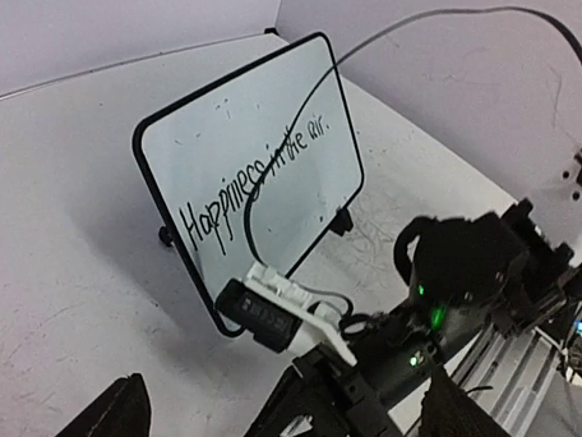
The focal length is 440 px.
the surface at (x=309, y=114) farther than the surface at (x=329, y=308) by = 7 in.
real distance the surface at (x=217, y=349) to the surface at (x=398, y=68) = 25 in.
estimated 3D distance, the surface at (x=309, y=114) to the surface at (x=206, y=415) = 13 in.
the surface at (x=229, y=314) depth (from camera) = 11 in.
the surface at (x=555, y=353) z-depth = 18 in.
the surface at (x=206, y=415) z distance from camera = 14 in.
